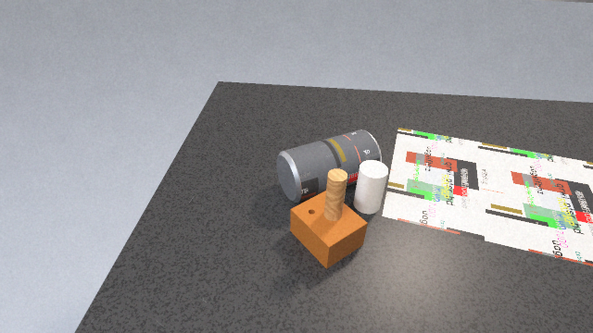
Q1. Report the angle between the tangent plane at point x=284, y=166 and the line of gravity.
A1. roughly 1 degree

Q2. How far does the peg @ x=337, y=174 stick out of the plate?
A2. roughly 0.06 m

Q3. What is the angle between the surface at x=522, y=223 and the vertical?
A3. roughly 90 degrees

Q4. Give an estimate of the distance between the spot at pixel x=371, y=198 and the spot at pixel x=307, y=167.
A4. roughly 0.08 m

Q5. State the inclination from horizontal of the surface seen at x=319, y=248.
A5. roughly 90 degrees

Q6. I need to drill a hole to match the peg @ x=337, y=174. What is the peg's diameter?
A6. roughly 0.02 m

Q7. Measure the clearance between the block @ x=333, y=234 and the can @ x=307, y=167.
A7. roughly 0.01 m

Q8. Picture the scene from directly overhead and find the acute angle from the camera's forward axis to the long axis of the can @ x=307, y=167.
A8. roughly 63 degrees

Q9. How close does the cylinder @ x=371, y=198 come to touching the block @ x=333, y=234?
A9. roughly 0.03 m

